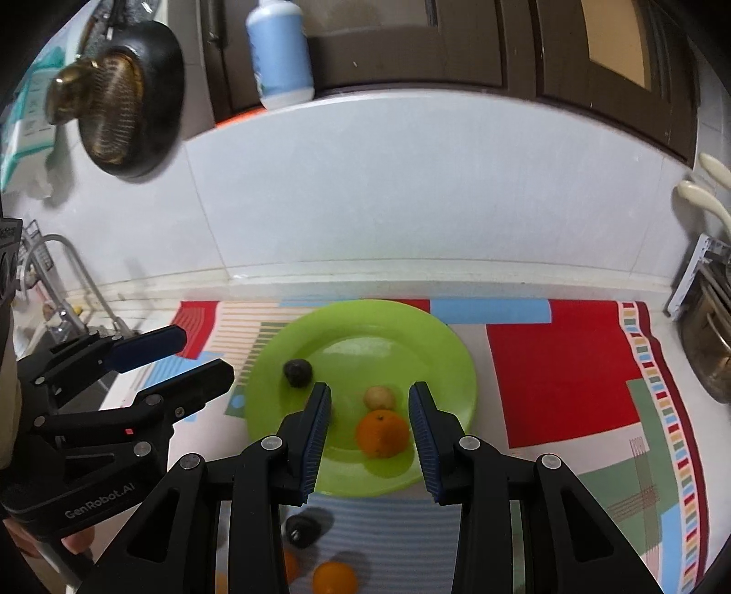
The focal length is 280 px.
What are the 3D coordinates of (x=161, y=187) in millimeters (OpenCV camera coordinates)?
(-274, -166, 266)

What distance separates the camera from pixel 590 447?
0.593ft

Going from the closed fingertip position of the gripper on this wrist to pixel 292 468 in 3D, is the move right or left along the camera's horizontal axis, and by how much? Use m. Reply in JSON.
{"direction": "left", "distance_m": 0.023}

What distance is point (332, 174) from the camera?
257 mm

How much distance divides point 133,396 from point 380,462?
12.38 inches

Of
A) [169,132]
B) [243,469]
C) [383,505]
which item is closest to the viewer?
[243,469]

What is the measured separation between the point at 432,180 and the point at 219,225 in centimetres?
25.7

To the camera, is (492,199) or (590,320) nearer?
(492,199)

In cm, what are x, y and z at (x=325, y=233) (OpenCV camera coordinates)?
(-4.9, -9.1, 30.6)

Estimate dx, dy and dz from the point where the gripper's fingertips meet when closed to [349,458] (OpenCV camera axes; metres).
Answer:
(-0.017, 0.080, 0.077)

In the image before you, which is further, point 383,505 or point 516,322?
point 516,322

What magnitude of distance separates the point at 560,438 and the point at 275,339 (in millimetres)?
309

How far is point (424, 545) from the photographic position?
0.502 ft

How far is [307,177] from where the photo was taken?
261 mm

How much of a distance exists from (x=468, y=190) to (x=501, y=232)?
6.3cm

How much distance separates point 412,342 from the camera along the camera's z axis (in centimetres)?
28.9

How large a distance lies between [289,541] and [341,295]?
0.27 m

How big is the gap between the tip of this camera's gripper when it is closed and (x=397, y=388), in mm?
135

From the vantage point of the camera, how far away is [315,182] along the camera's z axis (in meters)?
0.26

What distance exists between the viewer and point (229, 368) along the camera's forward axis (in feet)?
0.40

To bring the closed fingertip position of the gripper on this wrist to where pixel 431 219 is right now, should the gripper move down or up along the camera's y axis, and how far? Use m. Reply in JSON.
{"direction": "up", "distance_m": 0.137}

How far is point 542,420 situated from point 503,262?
0.18m

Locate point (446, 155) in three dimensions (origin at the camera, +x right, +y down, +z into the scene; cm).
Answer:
(7.3, -15.1, 23.1)

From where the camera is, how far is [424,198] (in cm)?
26.6

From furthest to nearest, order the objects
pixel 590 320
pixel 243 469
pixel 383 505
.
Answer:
pixel 590 320, pixel 383 505, pixel 243 469

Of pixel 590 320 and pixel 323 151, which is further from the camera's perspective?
pixel 590 320

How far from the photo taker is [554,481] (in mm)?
53
